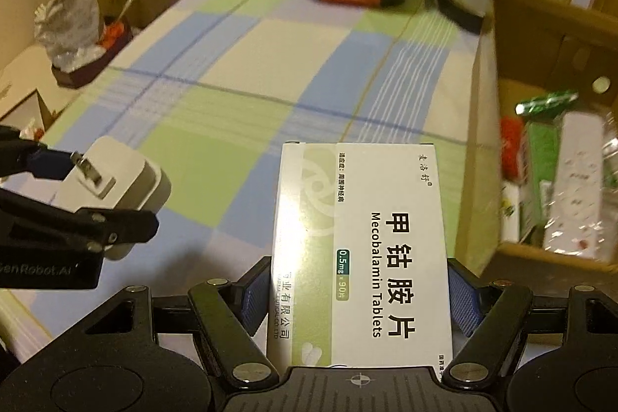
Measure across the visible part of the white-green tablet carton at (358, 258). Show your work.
Real span: about 6.2 cm
Endpoints: (273, 257), (447, 260)
Apparent span = sqrt((447 - 273)^2 + (260 - 257)^2) = 174 px
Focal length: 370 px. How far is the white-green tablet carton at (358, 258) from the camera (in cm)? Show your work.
Depth = focal length * real span / apparent span = 370 * 6.2 / 174 = 13.2 cm
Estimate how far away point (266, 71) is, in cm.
45.0
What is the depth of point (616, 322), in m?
0.07
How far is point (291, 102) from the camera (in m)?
0.41
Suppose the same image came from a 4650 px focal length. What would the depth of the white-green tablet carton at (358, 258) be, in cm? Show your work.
Depth = focal length * real span / apparent span = 4650 * 6.2 / 174 = 165.7 cm
